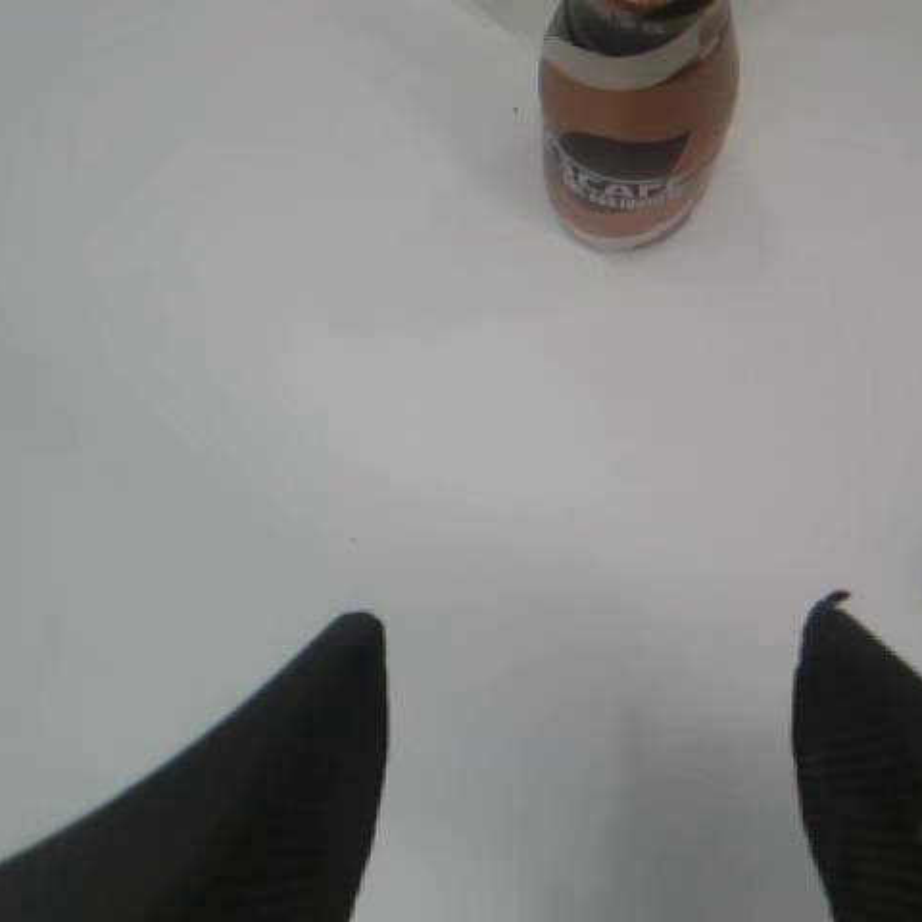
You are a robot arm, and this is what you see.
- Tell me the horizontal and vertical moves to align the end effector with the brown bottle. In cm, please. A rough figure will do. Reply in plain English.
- You point straight at the brown bottle after moving 1 cm right and 7 cm up.
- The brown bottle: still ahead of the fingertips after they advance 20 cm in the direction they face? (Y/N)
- N
